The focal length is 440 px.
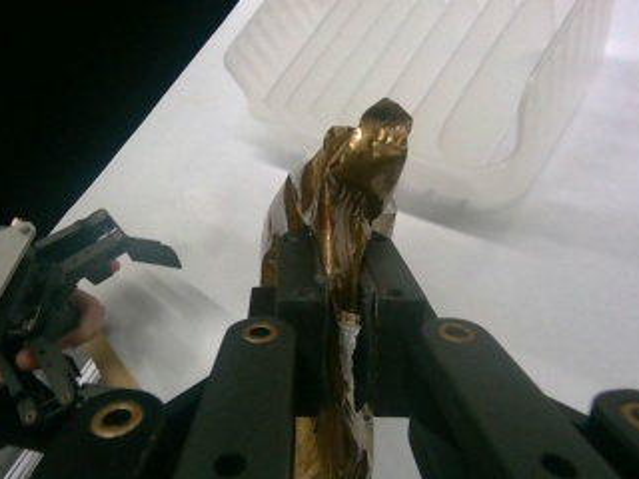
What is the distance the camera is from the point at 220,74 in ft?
1.665

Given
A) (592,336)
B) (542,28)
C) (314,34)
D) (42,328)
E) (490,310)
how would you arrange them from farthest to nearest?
(314,34), (542,28), (42,328), (490,310), (592,336)

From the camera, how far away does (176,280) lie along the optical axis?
37.6 centimetres

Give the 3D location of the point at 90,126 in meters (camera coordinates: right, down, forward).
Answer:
(-0.338, -0.167, 0.619)

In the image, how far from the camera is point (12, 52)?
526mm

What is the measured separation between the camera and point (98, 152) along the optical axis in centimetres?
63.8

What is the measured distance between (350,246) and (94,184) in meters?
0.528

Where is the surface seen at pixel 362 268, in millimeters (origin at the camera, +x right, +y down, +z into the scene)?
(9, 6, 92)

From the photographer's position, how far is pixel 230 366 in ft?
0.211

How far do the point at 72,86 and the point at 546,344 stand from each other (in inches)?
25.29

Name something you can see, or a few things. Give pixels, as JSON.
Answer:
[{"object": "bag", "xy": [350, 188]}]

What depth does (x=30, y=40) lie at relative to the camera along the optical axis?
535 millimetres

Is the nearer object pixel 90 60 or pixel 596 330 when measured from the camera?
pixel 596 330

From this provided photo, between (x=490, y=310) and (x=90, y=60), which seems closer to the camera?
(x=490, y=310)

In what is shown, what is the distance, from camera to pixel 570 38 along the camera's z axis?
21.7 centimetres

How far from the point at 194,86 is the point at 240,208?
0.232 meters

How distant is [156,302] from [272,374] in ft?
1.127

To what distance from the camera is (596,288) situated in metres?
0.225
